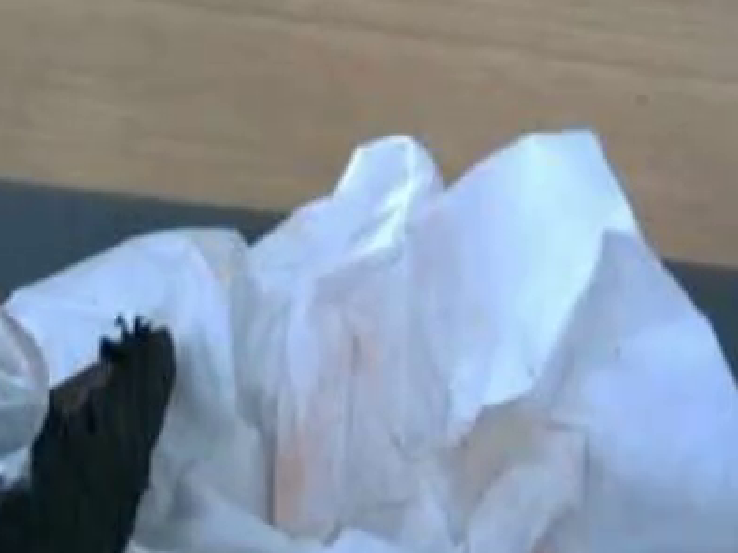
From the camera, how far is the point at column 722, row 131?
17.7 cm.
How far off is the point at column 466, row 55 from whoever took this picture?
18.2 cm.
Which is the more faraway one, the point at column 113, row 30 or the point at column 561, row 425?
The point at column 113, row 30.
How far back from the lens is the point at column 96, row 146?
16.2 cm.
